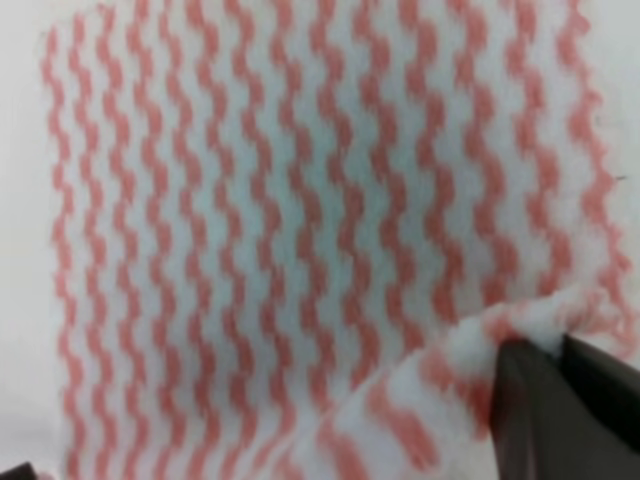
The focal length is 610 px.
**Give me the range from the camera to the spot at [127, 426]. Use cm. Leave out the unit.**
21.3

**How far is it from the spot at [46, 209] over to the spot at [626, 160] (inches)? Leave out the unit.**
7.7

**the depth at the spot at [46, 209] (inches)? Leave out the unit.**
9.1

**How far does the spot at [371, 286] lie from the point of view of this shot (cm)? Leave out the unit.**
18.2

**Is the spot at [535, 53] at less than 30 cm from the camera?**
Yes

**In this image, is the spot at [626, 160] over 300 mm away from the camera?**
No

